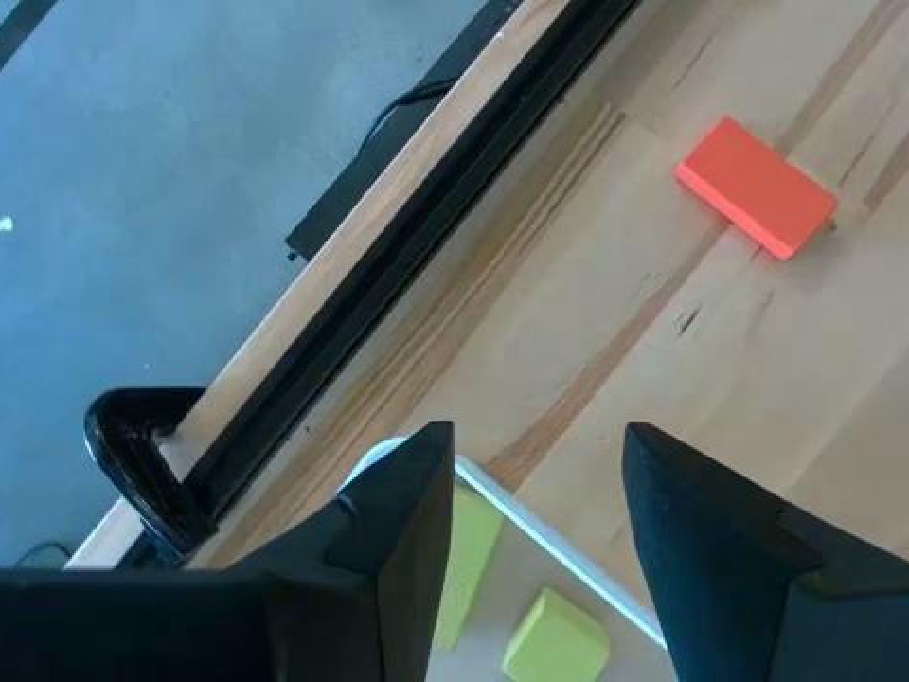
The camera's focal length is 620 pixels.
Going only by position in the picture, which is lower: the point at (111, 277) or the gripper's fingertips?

the gripper's fingertips

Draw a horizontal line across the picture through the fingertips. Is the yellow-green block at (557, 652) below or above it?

below

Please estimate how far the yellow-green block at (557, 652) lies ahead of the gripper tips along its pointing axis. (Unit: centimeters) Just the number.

8.2

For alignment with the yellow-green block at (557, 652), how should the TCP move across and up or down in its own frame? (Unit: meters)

right 0.014, down 0.133

